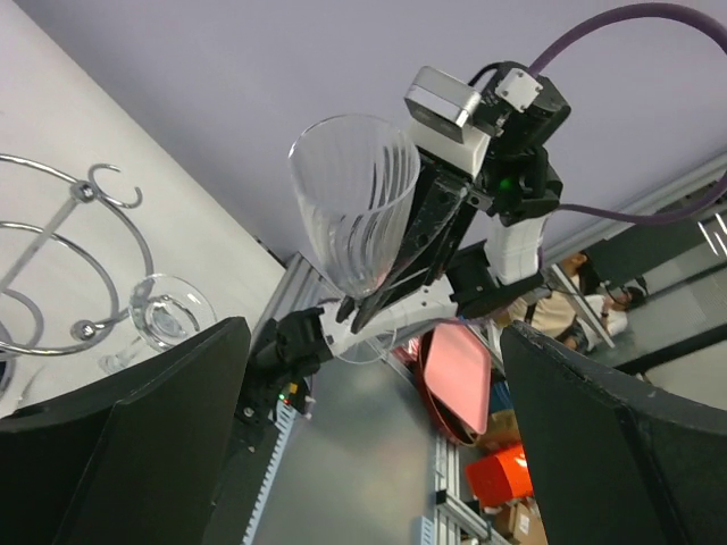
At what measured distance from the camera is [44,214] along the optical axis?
55.8cm

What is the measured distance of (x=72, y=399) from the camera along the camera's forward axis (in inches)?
3.22

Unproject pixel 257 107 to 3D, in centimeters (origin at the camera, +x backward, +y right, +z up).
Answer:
(-79.3, -20.1, 29.8)

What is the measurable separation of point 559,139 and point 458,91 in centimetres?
56.7

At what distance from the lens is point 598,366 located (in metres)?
0.101

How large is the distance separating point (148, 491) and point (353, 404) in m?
0.792

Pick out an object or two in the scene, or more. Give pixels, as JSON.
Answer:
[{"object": "wine glass", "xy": [352, 204]}]

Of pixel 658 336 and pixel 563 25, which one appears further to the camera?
pixel 658 336

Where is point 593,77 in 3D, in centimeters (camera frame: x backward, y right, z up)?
(-69.0, 35.2, 30.7)

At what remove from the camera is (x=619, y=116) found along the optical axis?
71.8 cm

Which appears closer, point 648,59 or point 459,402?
point 648,59

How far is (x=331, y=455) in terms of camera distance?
735 mm

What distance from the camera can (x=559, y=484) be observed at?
0.335 feet

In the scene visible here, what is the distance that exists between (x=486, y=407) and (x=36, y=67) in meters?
1.143

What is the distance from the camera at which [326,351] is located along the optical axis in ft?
2.057

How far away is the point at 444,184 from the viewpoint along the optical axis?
0.971 ft

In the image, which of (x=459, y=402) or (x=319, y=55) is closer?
(x=319, y=55)

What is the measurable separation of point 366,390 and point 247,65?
645 mm
